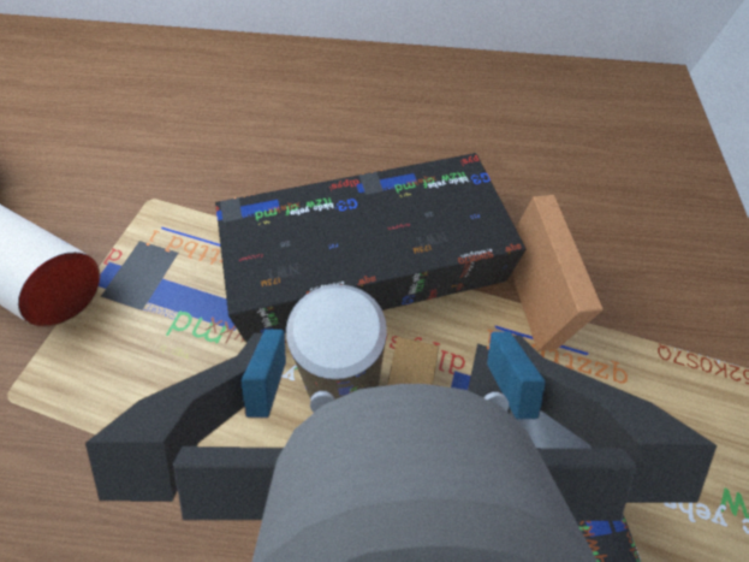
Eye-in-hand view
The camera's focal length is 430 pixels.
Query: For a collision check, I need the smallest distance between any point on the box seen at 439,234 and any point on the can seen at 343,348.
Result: 1.3 in
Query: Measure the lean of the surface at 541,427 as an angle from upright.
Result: 55°
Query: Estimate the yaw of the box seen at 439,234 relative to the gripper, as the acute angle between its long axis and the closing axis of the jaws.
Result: 15°
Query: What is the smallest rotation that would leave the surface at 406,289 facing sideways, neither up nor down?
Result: 0°
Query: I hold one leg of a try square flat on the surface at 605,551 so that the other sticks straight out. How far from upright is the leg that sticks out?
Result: 1°
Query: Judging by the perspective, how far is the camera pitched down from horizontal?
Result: 62°
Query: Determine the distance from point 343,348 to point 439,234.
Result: 6.4 in
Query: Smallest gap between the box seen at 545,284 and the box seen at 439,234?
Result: 0.3 in
